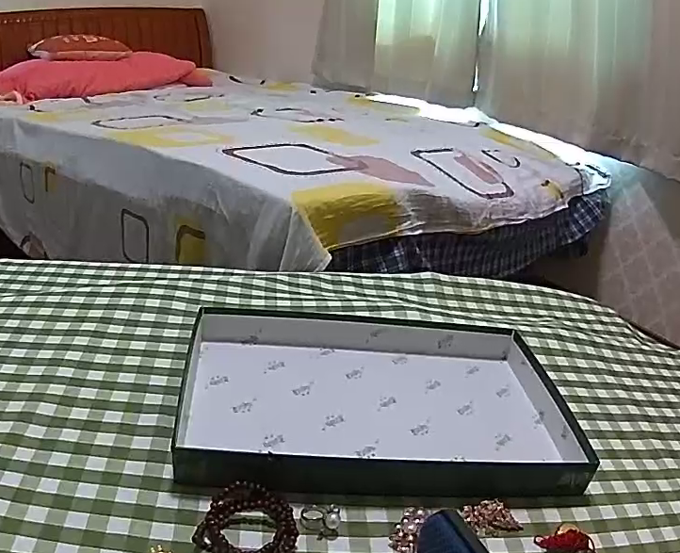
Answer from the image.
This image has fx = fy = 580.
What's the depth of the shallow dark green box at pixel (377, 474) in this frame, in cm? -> 38.2cm
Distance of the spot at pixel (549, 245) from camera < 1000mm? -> no
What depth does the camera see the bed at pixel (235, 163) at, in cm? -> 97.1cm
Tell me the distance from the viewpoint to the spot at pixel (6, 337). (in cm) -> 50.7cm
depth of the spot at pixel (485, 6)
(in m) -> 1.958m
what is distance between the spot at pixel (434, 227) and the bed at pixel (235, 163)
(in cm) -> 37.7cm
